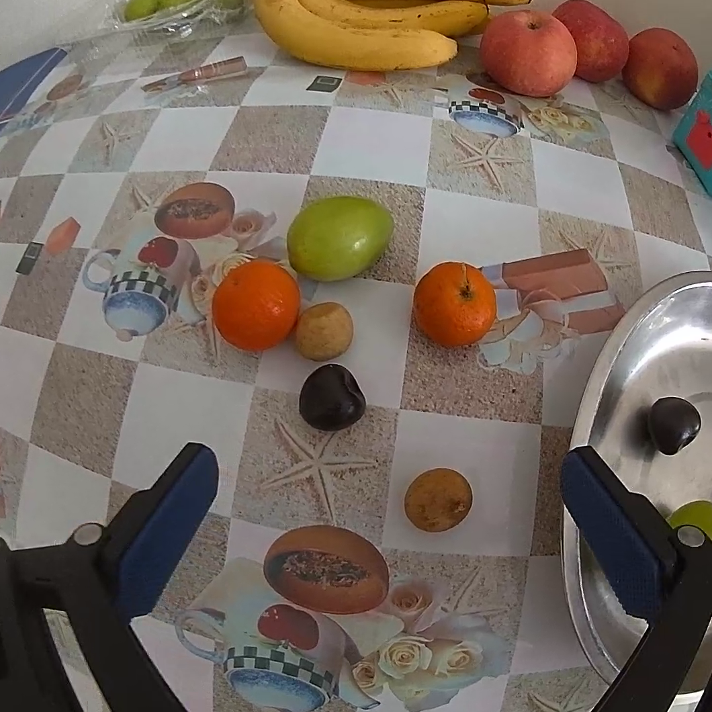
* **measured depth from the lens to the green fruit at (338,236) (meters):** 0.174
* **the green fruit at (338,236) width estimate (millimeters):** 50
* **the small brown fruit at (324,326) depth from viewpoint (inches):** 6.7
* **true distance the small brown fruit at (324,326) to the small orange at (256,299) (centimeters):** 3.0
